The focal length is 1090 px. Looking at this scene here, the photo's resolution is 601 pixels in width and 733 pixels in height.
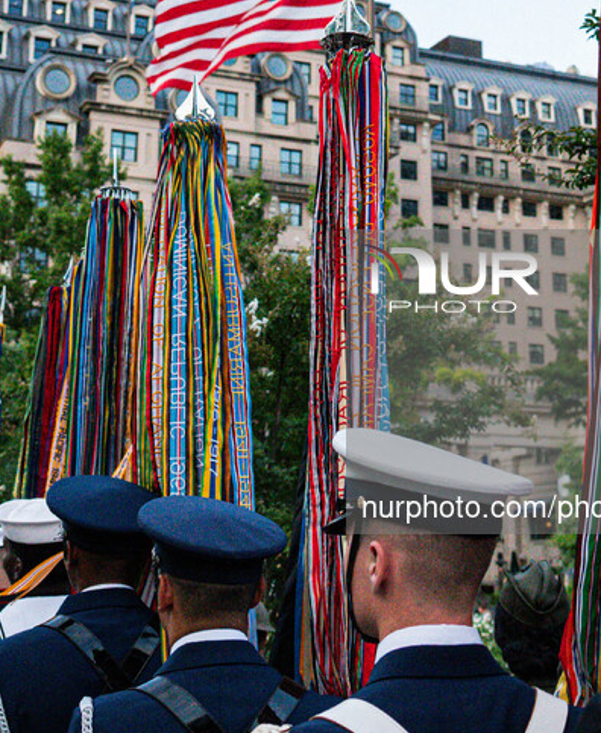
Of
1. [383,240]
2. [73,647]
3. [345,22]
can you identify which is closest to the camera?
[73,647]

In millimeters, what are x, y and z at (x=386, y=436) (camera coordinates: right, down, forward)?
(194, 158, 2462)

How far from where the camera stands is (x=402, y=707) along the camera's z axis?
6.85 ft

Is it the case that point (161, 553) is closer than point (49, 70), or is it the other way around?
point (161, 553)

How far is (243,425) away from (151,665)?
2.01 m

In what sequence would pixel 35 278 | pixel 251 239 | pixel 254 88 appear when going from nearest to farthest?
pixel 251 239 → pixel 35 278 → pixel 254 88

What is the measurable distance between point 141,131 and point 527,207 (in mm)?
24651

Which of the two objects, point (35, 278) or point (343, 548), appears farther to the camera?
point (35, 278)

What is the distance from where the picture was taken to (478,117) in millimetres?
64081

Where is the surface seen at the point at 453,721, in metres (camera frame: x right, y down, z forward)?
(0.29, 0.69, 2.09)

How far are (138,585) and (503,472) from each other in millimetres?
1913

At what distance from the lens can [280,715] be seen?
2.83 metres

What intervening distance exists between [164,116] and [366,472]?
4665 cm

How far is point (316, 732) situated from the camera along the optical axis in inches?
81.3

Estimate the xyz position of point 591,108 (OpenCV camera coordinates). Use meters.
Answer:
(18.16, -16.13, 67.61)

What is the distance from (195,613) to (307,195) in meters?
45.7

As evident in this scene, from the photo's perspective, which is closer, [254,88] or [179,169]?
[179,169]

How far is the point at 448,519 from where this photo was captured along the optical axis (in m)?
2.22

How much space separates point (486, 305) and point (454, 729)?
1234mm

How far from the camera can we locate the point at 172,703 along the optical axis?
2795 millimetres

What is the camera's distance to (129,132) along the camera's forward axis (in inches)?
1851

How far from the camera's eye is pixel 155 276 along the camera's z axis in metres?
5.86

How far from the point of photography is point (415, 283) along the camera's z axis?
123 inches
